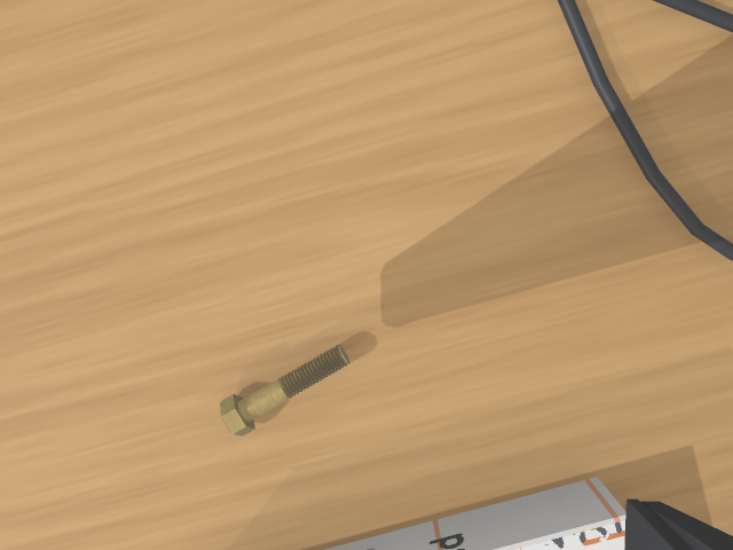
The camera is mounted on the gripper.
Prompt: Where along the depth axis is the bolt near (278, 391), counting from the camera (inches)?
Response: I'd estimate 6.3 in.

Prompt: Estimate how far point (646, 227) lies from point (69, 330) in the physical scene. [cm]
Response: Roughly 15.2 cm.

